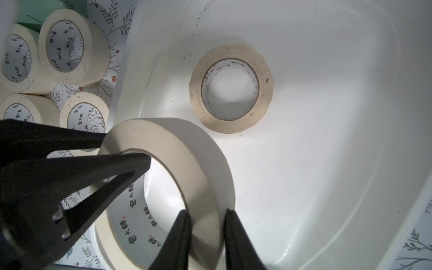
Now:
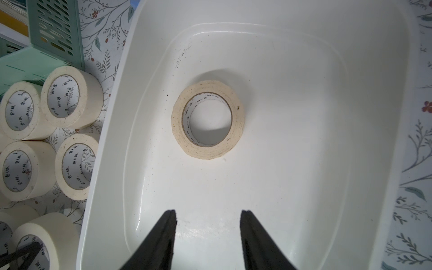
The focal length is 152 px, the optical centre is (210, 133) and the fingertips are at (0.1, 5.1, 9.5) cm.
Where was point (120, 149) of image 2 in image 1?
[132, 114]
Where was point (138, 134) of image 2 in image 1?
[150, 99]
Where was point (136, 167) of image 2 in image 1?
[147, 135]
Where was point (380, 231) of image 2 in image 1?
[402, 230]
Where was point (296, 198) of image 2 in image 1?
[311, 181]
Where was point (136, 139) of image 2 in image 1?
[149, 104]
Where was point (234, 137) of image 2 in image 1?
[258, 113]
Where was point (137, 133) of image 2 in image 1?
[150, 98]
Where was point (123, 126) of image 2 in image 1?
[136, 88]
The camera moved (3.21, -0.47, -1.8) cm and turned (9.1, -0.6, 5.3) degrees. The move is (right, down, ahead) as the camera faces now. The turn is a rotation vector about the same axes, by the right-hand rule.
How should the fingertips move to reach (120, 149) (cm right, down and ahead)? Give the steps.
Match in image 1: (132, 114)
Lens distortion: small
Corrected for the turn = (132, 114) rotated by (-9.1, 0.6, -5.3) degrees = (134, 145)
Shift in x = 134 - 120 = 14 px
Pixels from centre = 134 - 210 = -76 px
Depth = (focal length * move right - pixels from centre * move ahead) / shift = (152 * 3.21 - (-76) * (-1.8)) / 14 = (487.92 - 136.8) / 14 = 351.12 / 14 = 25.1 cm
Right of the camera = (x - centre x) * depth / focal length = (120 - 210) * 25.1 / 152 = -14.9 cm
Down from the camera = (y - centre y) * depth / focal length = (149 - 133) * 25.1 / 152 = 2.6 cm
Offset = (right, down, depth) - fingertips = (-14.9, 2.6, 25.1) - (0.1, 5.1, 9.5) = (-15.0, -2.5, 15.6) cm
Between the fingers? no
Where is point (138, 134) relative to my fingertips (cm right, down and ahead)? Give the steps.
Match in image 1: (150, 99)
Lens distortion: small, but non-square pixels can throw off triangulation
Estimated depth ≈ 26.9 cm
Right of the camera ≈ -12.9 cm
Down from the camera ≈ 0.3 cm
Offset = (right, down, depth) - fingertips = (-12.9, 0.3, 26.9) - (0.1, 5.1, 9.5) = (-13.0, -4.8, 17.4) cm
Between the fingers? no
